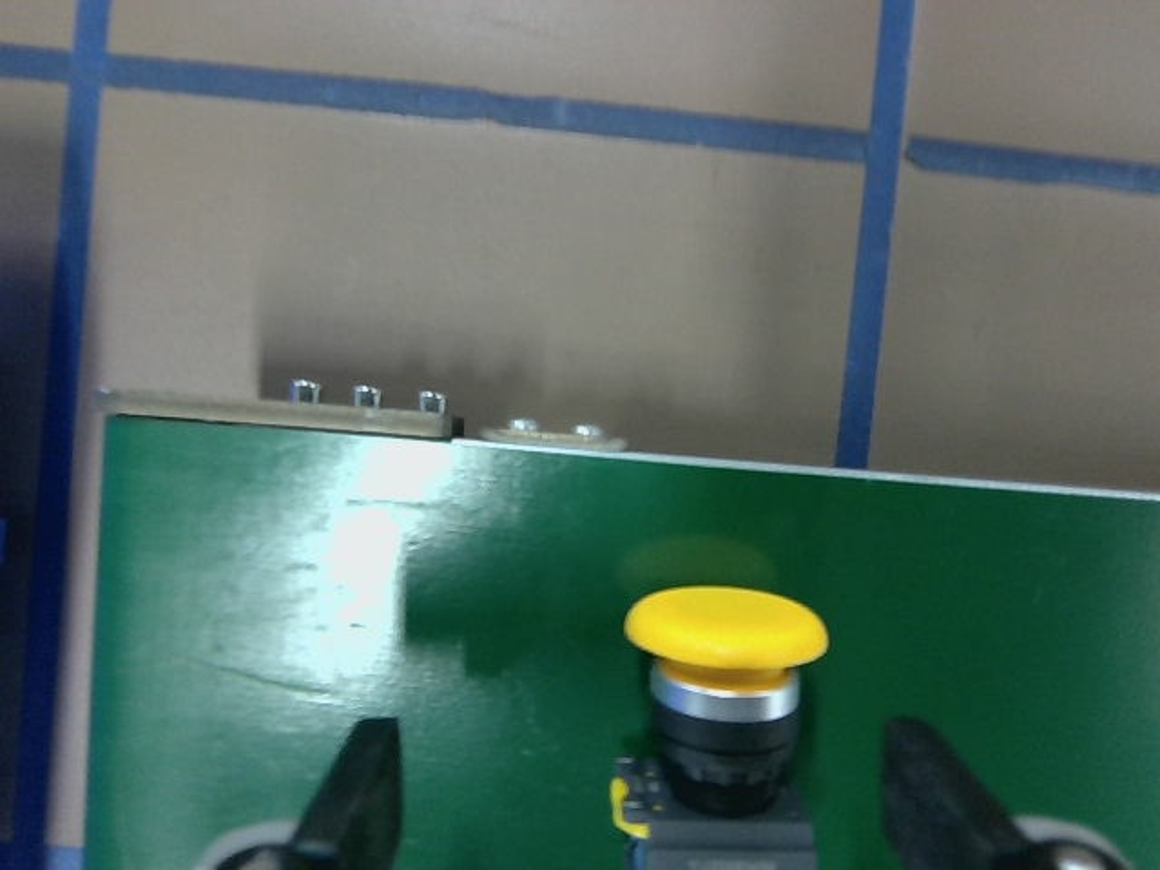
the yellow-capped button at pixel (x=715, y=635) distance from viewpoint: 17.5 cm.
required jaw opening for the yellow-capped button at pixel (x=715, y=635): 2.2 cm.
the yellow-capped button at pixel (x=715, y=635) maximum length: 4.3 cm.
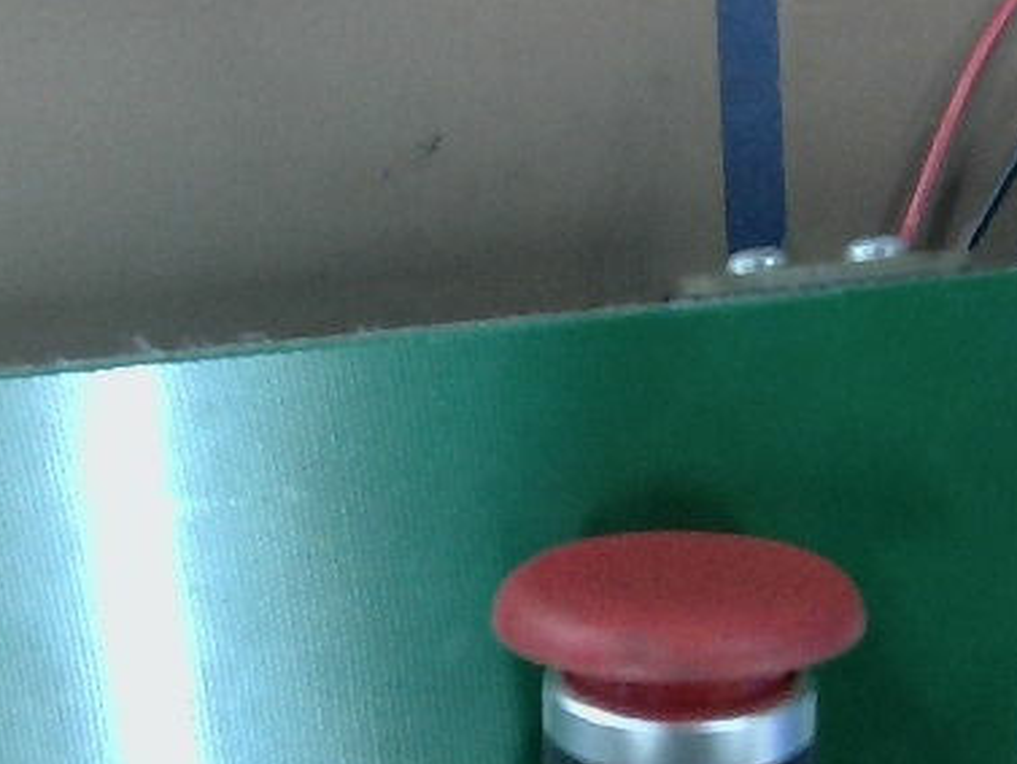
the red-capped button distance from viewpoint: 12.9 cm.
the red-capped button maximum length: 4.0 cm.
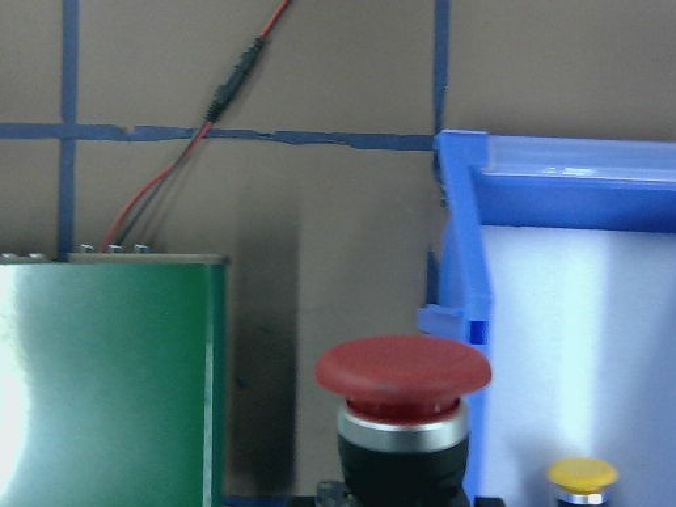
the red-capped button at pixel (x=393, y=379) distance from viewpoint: 13.3 cm.
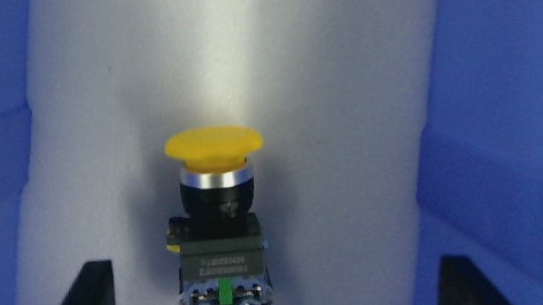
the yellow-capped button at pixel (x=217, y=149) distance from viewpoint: 20.7 cm.
